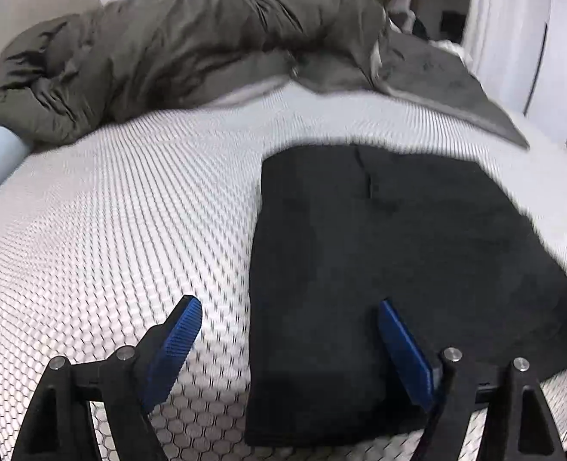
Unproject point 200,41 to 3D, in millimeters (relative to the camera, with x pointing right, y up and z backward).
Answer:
(-172, 385, -422)

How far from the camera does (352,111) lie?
0.483m

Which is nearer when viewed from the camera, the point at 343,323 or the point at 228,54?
the point at 343,323

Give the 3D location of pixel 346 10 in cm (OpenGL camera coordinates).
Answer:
(16.2, 58.5, -51.2)

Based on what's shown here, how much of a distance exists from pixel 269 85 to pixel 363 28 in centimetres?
32.3

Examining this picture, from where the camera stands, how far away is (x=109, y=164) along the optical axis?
32.7cm

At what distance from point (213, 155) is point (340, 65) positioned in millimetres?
474

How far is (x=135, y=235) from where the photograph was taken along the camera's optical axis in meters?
0.220

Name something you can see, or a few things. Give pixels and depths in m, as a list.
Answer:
- crumpled olive-grey duvet (167, 52): 0.393 m
- folded black pants (382, 267): 0.162 m
- grey blanket (438, 74): 0.672 m
- white honeycomb-textured mattress (103, 237): 0.217 m

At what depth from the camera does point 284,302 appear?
154 millimetres

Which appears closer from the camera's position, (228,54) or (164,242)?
(164,242)

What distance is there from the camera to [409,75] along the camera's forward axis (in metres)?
0.611

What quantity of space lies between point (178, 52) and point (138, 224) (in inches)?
15.24

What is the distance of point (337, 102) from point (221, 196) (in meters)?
0.401

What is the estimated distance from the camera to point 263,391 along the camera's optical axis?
0.377 feet

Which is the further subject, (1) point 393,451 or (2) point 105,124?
(2) point 105,124

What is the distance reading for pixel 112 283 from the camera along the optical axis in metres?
0.180

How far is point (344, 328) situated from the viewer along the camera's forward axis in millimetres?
139
